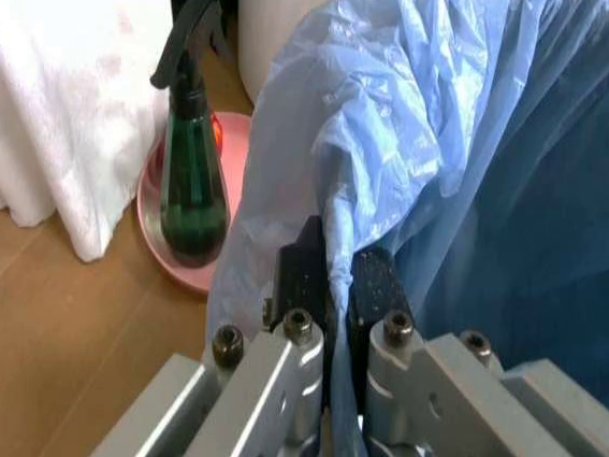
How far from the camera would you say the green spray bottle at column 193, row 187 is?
35.5 cm
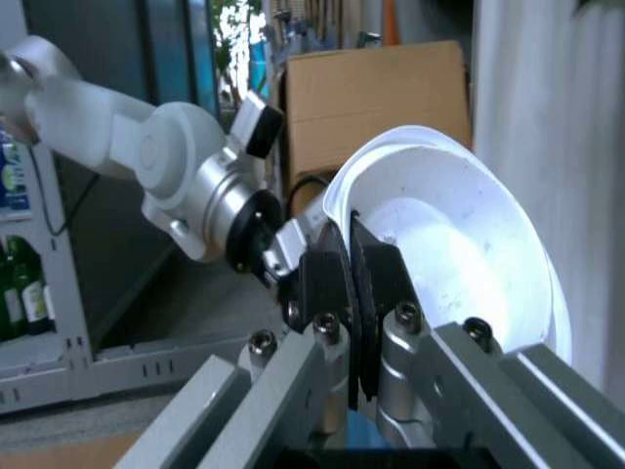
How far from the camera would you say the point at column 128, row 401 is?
76.9 cm
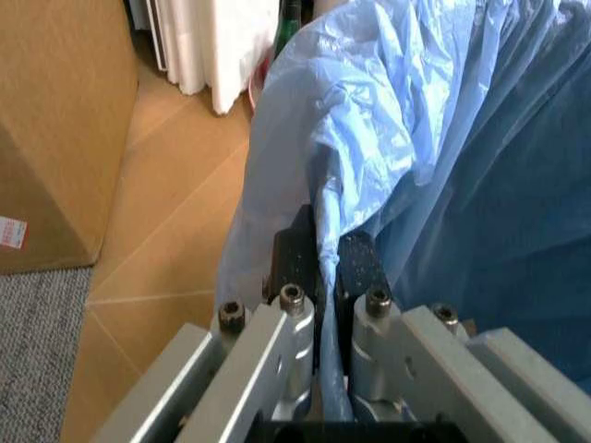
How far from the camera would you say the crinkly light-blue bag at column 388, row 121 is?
11.6 cm
